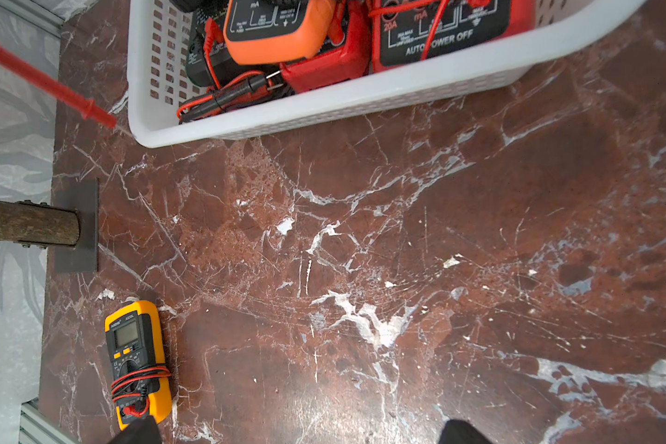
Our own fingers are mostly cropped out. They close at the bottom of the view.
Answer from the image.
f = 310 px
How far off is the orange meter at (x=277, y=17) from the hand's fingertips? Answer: The orange meter at (x=277, y=17) is located 8.6 inches from the end effector's fingertips.
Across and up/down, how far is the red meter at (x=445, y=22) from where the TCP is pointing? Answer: To aim the arm at the red meter at (x=445, y=22), jog it 3.3 inches right and 4.7 inches up.
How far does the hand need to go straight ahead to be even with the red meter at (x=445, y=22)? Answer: Only counting the approach direction, the red meter at (x=445, y=22) is forward of the fingertip plane by 6.0 inches.
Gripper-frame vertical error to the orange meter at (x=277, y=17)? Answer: The TCP, moving up or down in the gripper's own frame to center on the orange meter at (x=277, y=17), needs to go 4.9 inches up.
